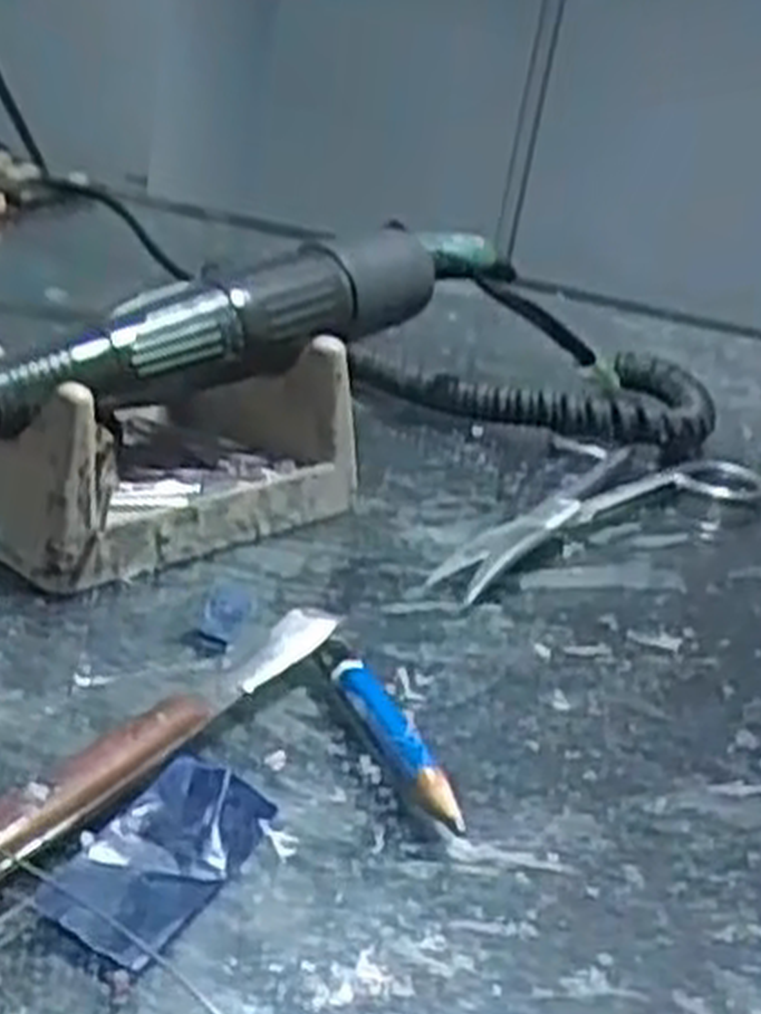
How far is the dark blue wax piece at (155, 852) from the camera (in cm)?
23.2
